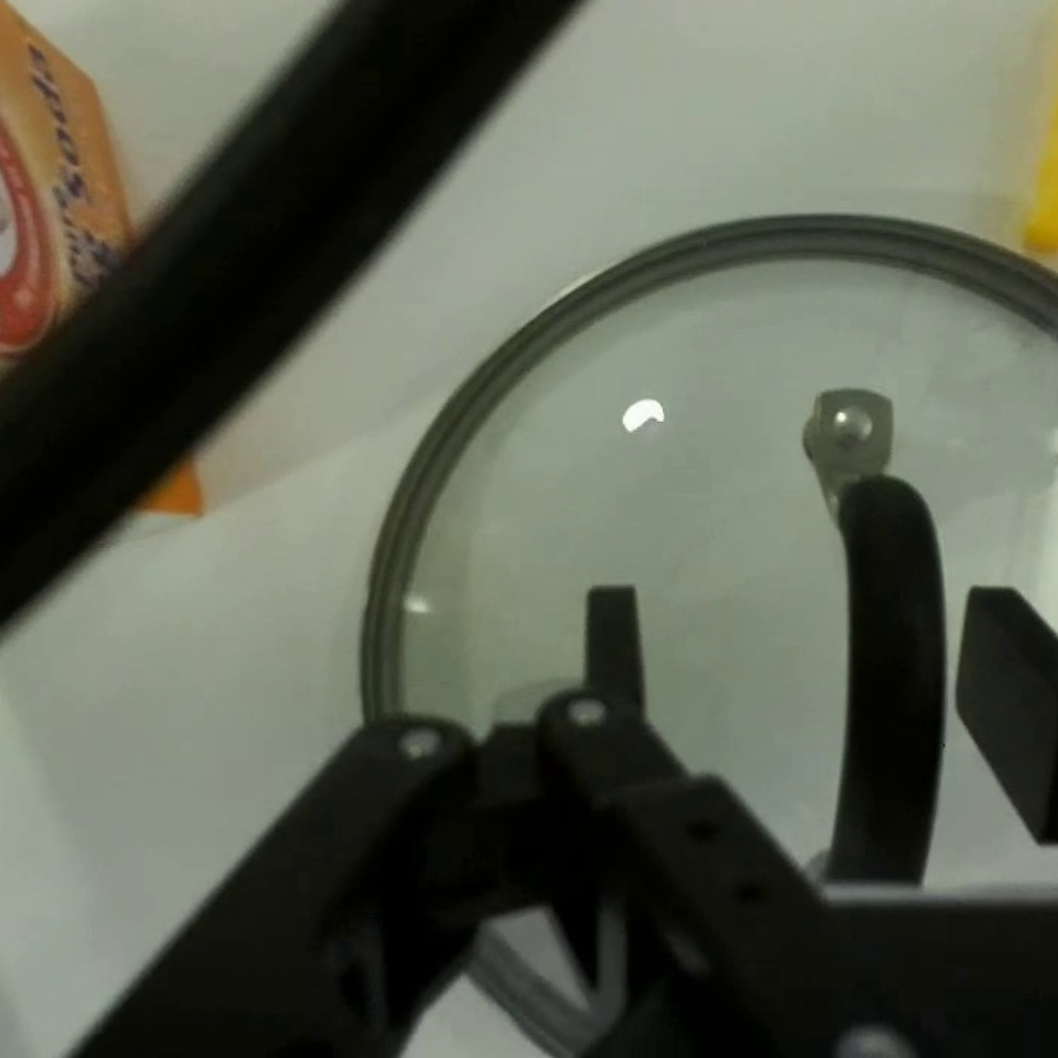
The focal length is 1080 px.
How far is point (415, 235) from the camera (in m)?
0.21
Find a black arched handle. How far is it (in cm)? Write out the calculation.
Position in the image: (895, 570)
Edges: (848, 677), (943, 680)
Apparent size = √((943 − 848)² + (680 − 677)²) = 95 px
Real size ≈ 1.2 cm
Distance = focal length × real size / apparent size = 1080 × 1.2 / 95 = 13.6 cm
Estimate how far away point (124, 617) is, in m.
0.21
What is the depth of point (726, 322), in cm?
21.0
